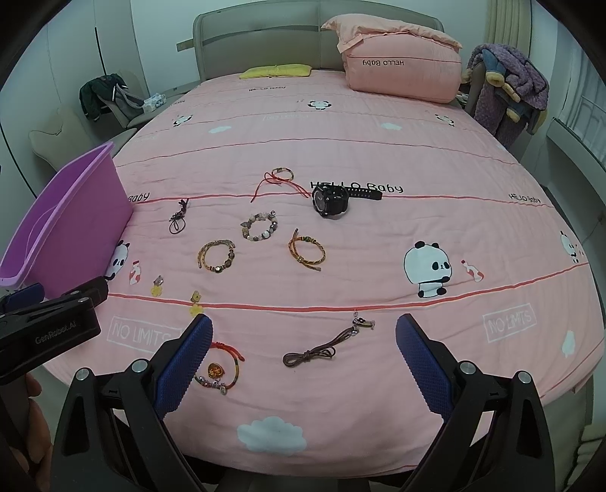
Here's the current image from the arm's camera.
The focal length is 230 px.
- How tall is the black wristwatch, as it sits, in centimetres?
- approx. 4 cm
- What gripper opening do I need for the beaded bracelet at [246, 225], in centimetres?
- approx. 6 cm
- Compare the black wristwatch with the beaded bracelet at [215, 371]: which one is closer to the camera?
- the beaded bracelet
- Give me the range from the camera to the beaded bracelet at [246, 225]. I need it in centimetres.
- approx. 39 cm
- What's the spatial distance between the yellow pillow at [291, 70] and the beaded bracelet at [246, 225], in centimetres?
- approx. 141 cm
